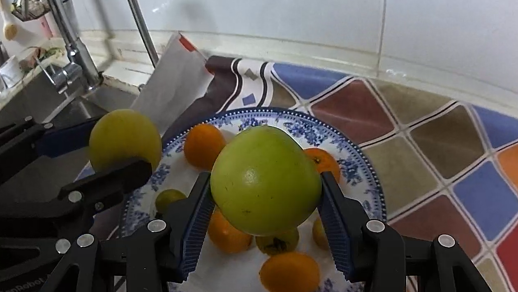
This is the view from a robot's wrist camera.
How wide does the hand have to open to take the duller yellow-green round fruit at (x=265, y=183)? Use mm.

41 mm

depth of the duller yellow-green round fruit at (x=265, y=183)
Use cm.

8.8 cm

